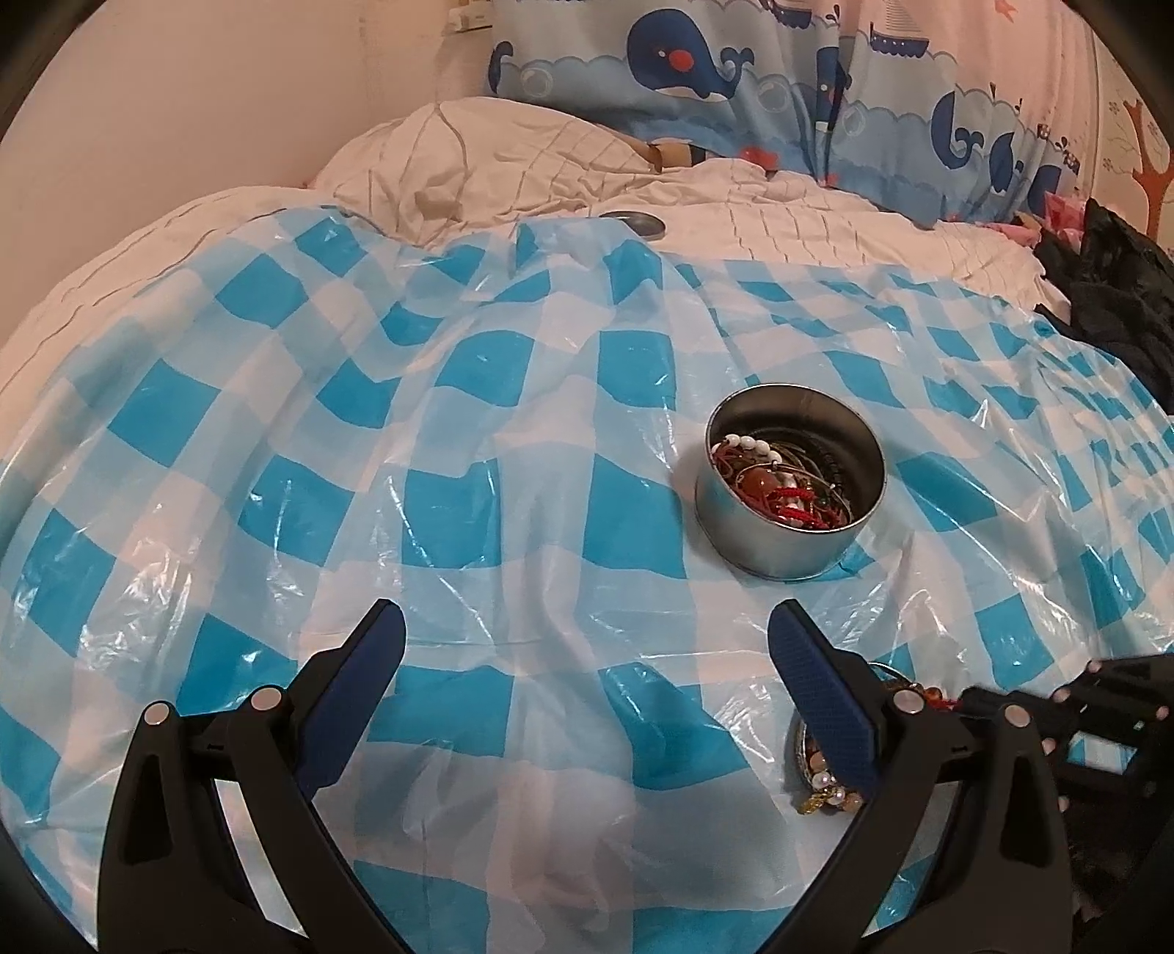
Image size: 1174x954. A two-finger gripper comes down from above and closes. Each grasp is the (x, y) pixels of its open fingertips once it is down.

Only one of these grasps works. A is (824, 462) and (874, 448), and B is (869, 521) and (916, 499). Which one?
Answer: A

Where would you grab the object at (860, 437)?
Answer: [[846, 497], [890, 516]]

